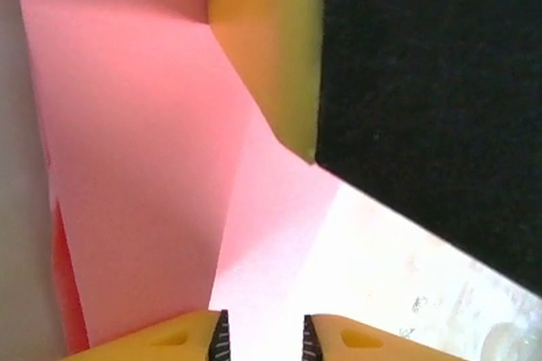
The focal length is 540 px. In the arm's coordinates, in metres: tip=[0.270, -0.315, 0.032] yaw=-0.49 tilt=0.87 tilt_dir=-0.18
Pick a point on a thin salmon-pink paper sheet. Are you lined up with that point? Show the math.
Thin salmon-pink paper sheet: at (173, 179)
Spot straight below the gripper: (201, 304)
Error right in the image: about -0.006 m
Error up in the image: about 0.028 m
Image right, in the arm's axes = (cos(yaw), sin(yaw)) = (cos(-0.49), sin(-0.49)) = (0.882, -0.471)
Image up, in the arm's axes = (-sin(yaw), cos(yaw)) = (0.471, 0.882)
Move = error right * image right + error up * image up = -0.006 * (0.882, -0.471) + 0.028 * (0.471, 0.882) = (0.008, 0.028) m
Target = tip + move = (0.270, -0.315) + (0.008, 0.028) = (0.278, -0.287) m
Distance to move = sqrt(0.008^2 + 0.028^2) = 0.029 m
Lined up (within 0.02 m)? 0.029 >= 0.02, so no
